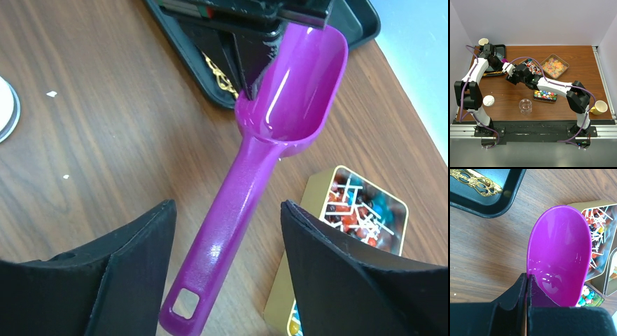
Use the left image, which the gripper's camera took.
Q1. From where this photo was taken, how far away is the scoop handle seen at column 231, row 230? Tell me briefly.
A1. The scoop handle seen at column 231, row 230 appears at a camera distance of 14.2 centimeters.

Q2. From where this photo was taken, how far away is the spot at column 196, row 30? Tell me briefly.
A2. The spot at column 196, row 30 appears at a camera distance of 13.7 centimeters.

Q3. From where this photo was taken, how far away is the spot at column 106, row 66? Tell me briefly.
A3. The spot at column 106, row 66 appears at a camera distance of 30.2 centimeters.

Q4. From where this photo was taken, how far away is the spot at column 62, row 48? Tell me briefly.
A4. The spot at column 62, row 48 appears at a camera distance of 29.1 centimeters.

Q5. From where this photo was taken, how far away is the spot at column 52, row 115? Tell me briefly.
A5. The spot at column 52, row 115 appears at a camera distance of 27.3 centimeters.

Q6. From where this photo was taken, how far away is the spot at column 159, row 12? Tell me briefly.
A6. The spot at column 159, row 12 appears at a camera distance of 32.7 centimeters.

